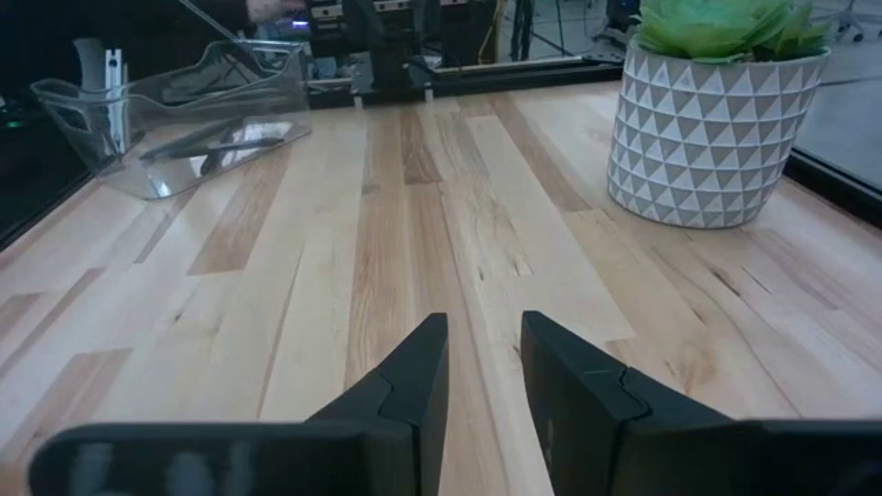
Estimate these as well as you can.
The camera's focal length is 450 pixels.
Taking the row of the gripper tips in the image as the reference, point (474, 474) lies below it.
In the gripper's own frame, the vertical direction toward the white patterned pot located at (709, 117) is up.
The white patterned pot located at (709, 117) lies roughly 284 mm from the fingertips.
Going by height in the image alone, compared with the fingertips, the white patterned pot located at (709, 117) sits higher.
